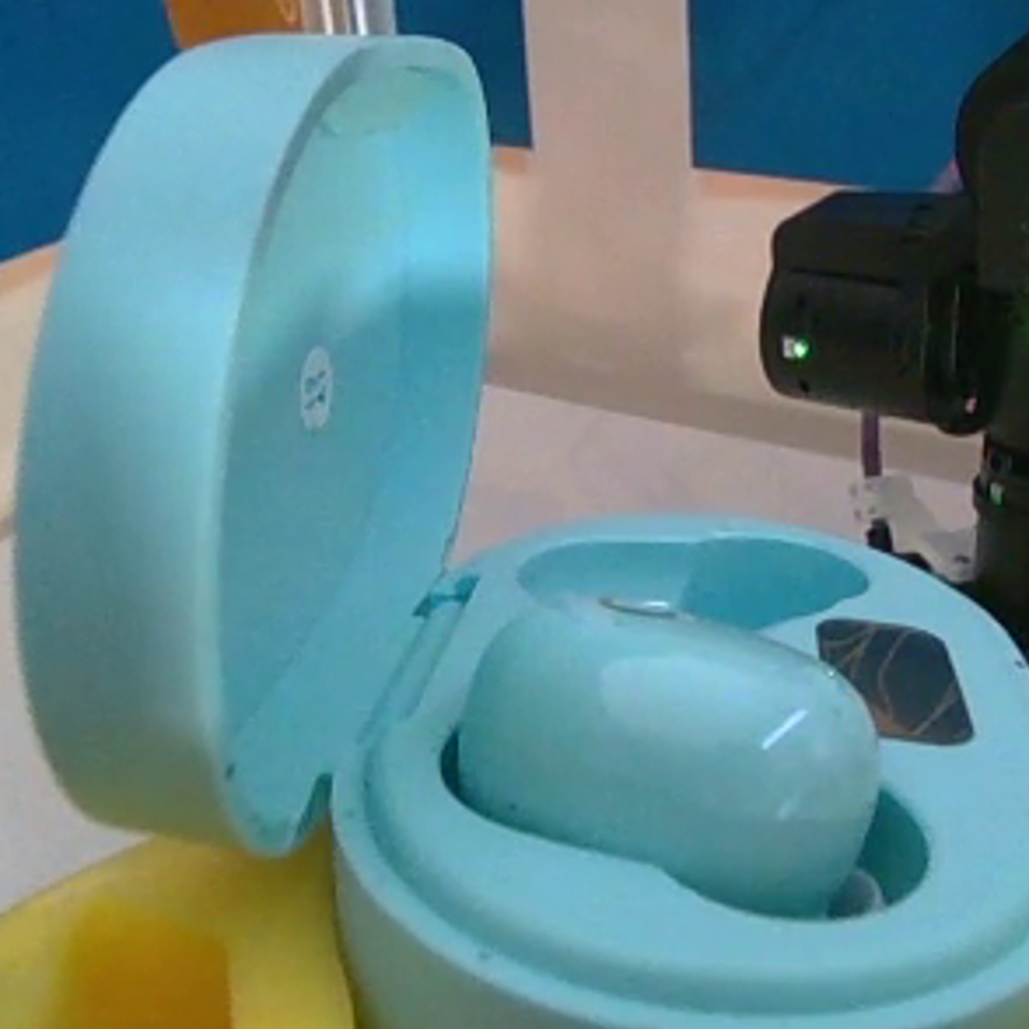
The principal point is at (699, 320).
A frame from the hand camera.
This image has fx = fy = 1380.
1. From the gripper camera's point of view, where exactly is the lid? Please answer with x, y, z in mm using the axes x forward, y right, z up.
80, -23, -4
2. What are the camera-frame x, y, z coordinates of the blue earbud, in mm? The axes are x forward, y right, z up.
64, -1, -19
